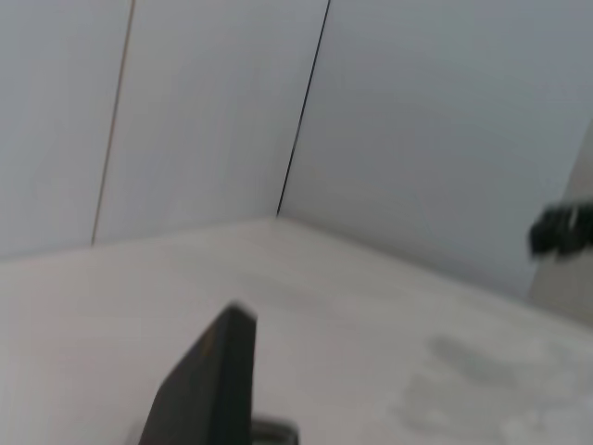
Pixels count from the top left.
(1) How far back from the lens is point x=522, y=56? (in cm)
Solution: 77.6
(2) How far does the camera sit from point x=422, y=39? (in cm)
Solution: 81.7
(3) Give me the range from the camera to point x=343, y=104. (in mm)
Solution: 867
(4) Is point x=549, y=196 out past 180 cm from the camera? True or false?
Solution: False.
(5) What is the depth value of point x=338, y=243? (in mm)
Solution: 824
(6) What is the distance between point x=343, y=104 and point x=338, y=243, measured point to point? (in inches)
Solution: 8.5
